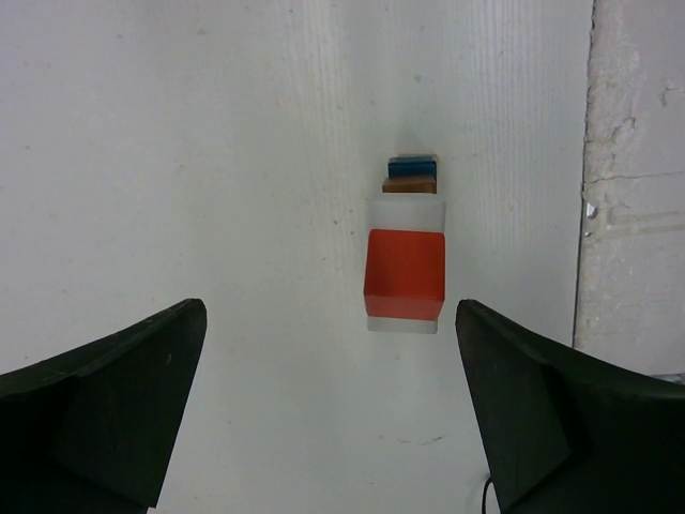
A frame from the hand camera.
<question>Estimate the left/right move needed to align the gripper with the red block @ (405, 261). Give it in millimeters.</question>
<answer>29 millimeters to the right.</answer>
